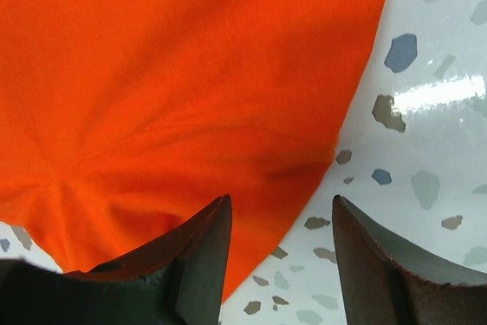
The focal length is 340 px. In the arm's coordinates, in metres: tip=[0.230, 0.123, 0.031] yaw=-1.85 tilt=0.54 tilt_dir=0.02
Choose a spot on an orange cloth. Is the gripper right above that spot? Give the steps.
Orange cloth: pixel (172, 81)
Going straight down, the gripper lands at: (289, 184)
Error right in the image ≈ -0.052 m
Error up in the image ≈ 0.051 m
Image right, in the arm's axes = (cos(yaw), sin(yaw)) = (cos(-1.85), sin(-1.85)) = (-0.276, -0.961)
Image up, in the arm's axes = (-sin(yaw), cos(yaw)) = (0.961, -0.276)
Move = error right × image right + error up × image up = -0.052 × (-0.276, -0.961) + 0.051 × (0.961, -0.276) = (0.063, 0.036) m
New position = tip + move = (0.230, 0.123) + (0.063, 0.036) = (0.293, 0.159) m
Distance to move = √(0.063² + 0.036²) = 0.073 m
Lined up (within 0.02 m)? 0.073 ≥ 0.02, so no
